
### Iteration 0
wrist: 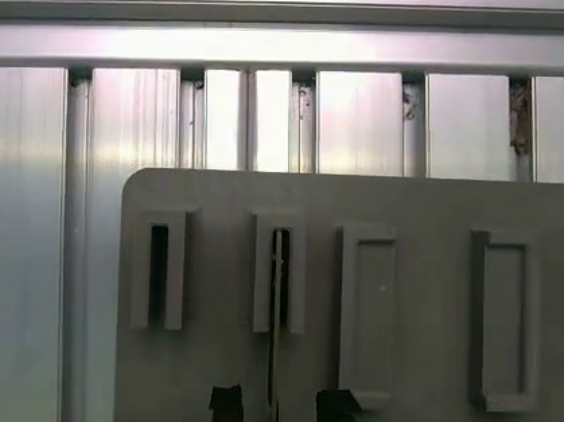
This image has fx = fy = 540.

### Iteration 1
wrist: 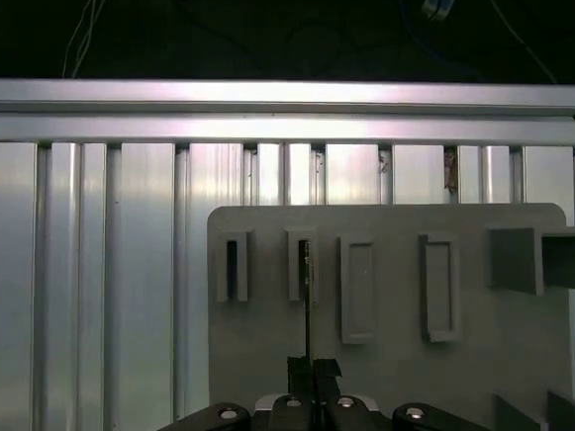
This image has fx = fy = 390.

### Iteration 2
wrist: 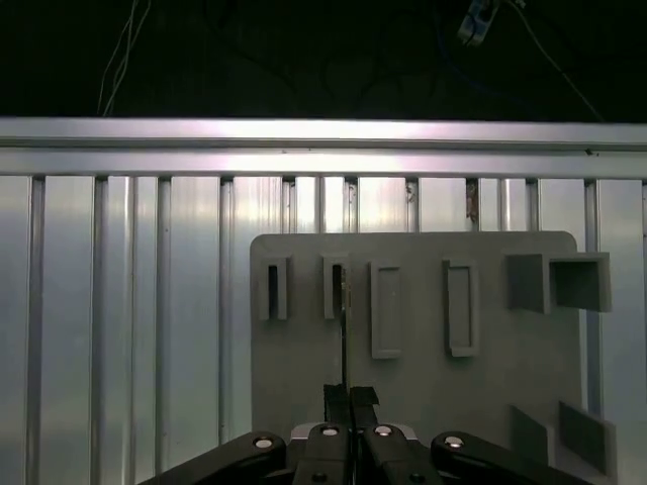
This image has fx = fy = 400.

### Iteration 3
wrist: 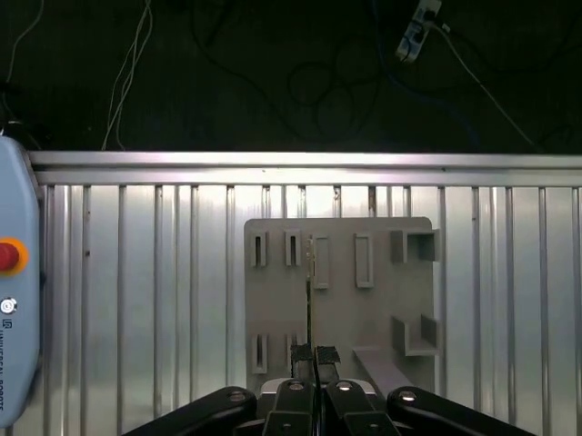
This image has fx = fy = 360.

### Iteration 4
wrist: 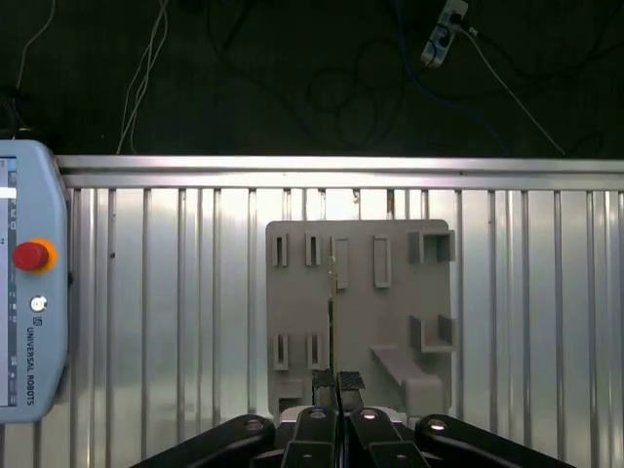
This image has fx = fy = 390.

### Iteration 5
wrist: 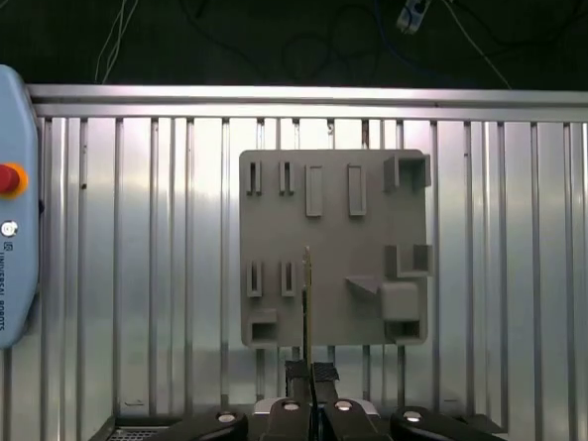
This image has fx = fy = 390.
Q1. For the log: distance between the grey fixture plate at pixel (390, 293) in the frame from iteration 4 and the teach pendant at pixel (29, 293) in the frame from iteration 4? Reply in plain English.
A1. About 38.4 cm.

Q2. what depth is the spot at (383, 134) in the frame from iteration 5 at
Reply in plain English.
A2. Approximately 45.5 cm.

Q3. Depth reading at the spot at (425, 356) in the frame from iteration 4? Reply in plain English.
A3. 43.5 cm, roughly.

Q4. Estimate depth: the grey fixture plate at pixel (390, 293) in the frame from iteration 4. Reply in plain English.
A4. 43.5 cm or so.

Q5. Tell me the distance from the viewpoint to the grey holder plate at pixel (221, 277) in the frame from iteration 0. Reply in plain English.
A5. It's 17.9 cm away.

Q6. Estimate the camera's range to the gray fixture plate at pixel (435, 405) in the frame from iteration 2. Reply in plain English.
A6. Close to 24.7 cm.

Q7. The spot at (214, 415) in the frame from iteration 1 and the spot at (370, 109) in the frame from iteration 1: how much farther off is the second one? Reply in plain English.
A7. It's 13.2 cm deeper.

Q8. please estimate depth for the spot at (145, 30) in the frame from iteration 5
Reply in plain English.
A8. The camera is 128.4 cm from the spot at (145, 30) in the frame from iteration 5.

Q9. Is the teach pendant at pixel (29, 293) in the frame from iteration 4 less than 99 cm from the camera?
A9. Yes

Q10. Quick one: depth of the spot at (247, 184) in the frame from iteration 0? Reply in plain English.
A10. Somewhere near 18.1 cm.

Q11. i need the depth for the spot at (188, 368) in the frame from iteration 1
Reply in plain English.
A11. 22.2 cm, roughly.

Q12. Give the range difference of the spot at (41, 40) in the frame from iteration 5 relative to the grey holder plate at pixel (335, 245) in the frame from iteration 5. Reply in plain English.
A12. 83.5 cm more distance.

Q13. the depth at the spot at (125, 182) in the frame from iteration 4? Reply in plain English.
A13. I'd say 43.6 cm.

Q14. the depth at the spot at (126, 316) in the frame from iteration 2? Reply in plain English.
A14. Close to 25.2 cm.

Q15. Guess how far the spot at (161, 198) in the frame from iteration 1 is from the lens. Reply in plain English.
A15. The depth is 22.8 cm.

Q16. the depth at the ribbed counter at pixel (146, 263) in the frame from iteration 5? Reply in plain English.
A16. I'd estimate 43.1 cm.

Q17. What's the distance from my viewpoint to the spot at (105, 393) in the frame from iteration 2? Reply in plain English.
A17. 24.9 cm or so.

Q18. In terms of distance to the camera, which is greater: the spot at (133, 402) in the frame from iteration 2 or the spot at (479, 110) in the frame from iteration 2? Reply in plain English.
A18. The spot at (479, 110) in the frame from iteration 2 is further away.

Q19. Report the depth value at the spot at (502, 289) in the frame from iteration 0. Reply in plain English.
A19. Close to 18.0 cm.

